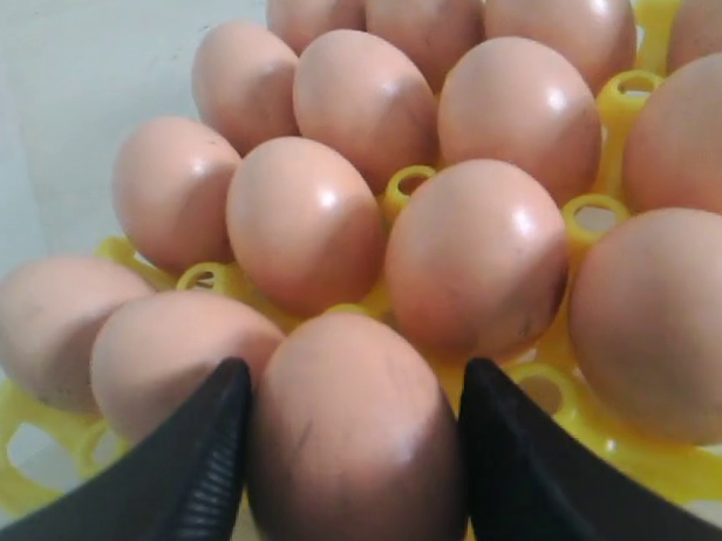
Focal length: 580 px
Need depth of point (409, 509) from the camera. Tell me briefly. By my estimate, point (409, 509) is 3.7 inches from the camera.
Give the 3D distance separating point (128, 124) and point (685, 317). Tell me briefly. The distance from point (128, 124) to point (685, 317) is 11.0 inches.
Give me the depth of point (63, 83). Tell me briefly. By my estimate, point (63, 83) is 13.4 inches from the camera.
